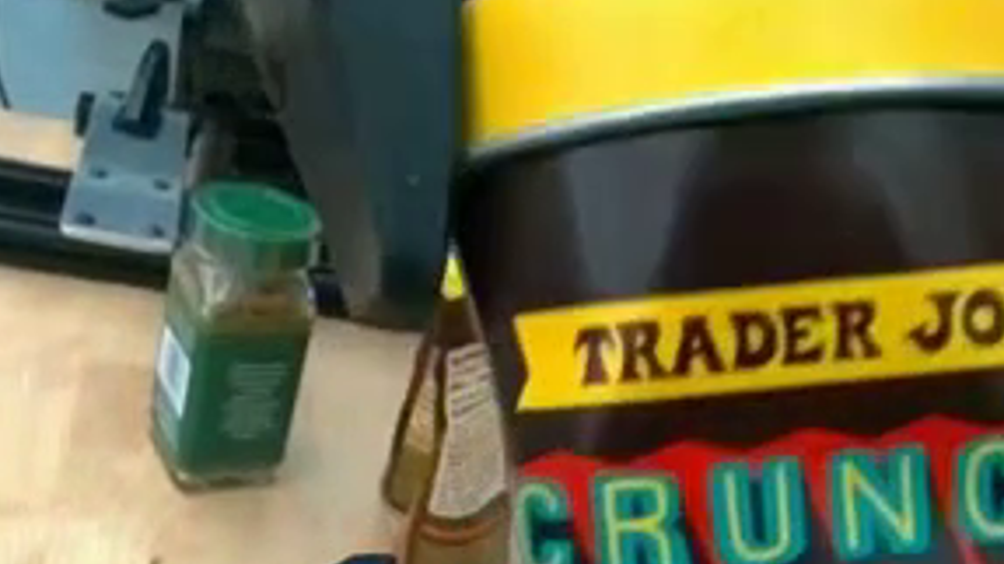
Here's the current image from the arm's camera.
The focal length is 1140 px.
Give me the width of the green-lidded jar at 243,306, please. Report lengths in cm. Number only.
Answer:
5.0
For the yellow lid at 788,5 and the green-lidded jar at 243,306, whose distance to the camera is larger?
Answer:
green-lidded jar
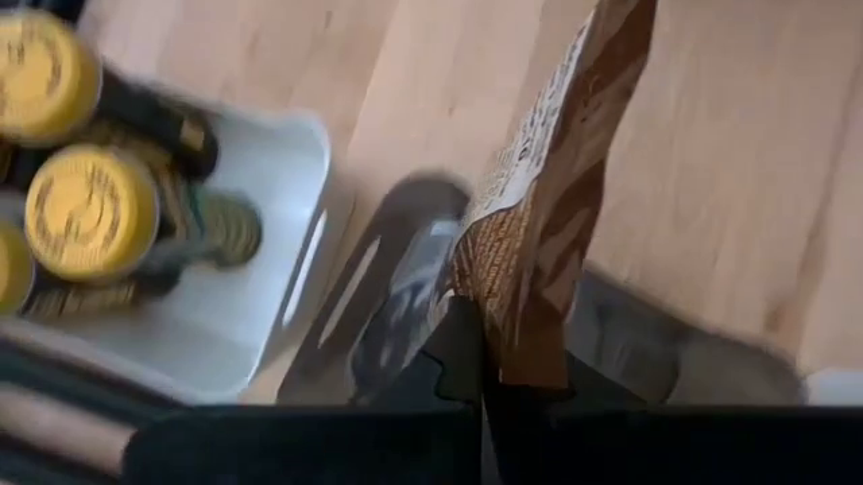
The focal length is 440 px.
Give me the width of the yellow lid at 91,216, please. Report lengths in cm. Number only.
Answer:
4.7
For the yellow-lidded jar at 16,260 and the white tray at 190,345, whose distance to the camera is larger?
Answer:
white tray
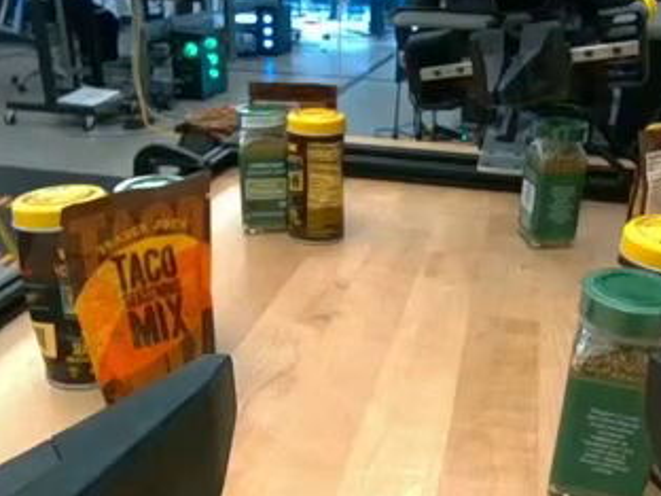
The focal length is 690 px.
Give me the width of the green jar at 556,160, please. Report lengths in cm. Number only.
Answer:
4.9
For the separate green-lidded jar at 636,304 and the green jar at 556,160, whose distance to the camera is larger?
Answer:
green jar
